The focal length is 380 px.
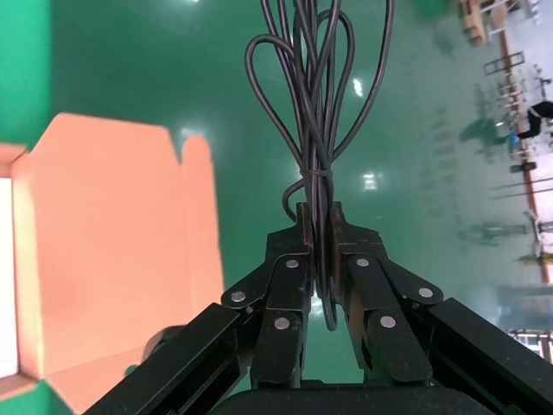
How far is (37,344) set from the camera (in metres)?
0.402

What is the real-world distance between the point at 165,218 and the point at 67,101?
0.189 meters

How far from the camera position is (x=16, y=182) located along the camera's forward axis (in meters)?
0.428

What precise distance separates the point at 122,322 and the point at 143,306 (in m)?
0.030

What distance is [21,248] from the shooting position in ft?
1.381

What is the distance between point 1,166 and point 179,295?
0.251m

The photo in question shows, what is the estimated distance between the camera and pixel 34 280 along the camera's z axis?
0.408 metres

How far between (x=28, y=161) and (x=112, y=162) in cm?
8.7

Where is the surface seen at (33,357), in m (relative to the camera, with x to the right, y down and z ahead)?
(-0.254, 0.157, 0.403)

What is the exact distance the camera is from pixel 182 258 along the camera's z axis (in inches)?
20.51

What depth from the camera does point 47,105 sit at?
47.0 centimetres

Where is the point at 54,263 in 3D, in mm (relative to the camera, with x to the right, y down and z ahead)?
(-238, 60, 416)

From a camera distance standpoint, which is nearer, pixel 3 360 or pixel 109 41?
pixel 3 360

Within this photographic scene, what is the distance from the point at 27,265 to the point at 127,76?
29.1cm

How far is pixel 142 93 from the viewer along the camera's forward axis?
22.21 inches

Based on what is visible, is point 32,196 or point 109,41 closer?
point 32,196

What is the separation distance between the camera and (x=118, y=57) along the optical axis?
54.7 centimetres

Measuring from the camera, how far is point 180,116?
1.989ft

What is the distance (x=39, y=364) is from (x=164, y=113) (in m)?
0.366

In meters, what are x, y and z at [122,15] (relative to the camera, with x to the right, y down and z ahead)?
(-0.224, -0.279, 0.561)
